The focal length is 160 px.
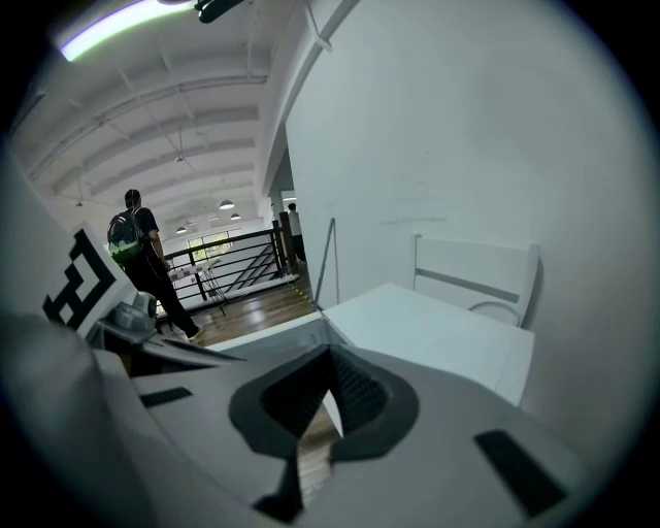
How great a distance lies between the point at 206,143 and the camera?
2564mm

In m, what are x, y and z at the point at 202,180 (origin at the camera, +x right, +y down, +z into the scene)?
(-4.073, -2.664, 3.756)

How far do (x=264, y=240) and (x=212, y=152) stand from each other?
2.96 meters

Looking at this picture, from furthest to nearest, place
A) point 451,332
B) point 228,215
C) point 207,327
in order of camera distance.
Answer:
1. point 228,215
2. point 207,327
3. point 451,332

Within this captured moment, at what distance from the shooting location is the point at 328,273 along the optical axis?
3.900 feet

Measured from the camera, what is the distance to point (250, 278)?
2.57 metres

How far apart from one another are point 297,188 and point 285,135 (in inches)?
33.36

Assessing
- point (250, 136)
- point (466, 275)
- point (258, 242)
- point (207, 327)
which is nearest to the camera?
point (466, 275)

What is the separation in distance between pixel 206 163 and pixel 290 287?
4287mm

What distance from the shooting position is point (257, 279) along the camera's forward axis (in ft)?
8.89

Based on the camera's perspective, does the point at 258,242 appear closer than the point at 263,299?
No

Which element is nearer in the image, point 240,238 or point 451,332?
point 451,332

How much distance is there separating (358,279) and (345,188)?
0.49m

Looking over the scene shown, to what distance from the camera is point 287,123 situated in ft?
4.06

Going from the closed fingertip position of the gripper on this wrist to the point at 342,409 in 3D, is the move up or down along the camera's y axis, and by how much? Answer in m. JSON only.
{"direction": "down", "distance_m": 0.036}

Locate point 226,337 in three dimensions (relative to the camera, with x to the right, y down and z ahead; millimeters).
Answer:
(-1164, 811, 1449)

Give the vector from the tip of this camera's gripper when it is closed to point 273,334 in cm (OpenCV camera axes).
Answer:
(-13.4, 12.0, 24.7)

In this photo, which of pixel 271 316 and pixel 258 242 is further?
pixel 258 242

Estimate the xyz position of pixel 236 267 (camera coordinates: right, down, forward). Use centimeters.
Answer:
(-161.7, 4.7, 243.2)

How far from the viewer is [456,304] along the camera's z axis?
360 mm

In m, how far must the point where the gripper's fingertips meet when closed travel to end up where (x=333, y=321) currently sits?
0.28

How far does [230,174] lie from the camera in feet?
13.10

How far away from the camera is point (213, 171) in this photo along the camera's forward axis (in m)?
3.62

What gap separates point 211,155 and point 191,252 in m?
3.03

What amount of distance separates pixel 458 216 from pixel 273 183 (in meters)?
3.79

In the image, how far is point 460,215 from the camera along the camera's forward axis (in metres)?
0.33

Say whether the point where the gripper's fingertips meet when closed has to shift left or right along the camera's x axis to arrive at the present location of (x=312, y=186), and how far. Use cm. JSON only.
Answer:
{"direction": "left", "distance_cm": 12.6}
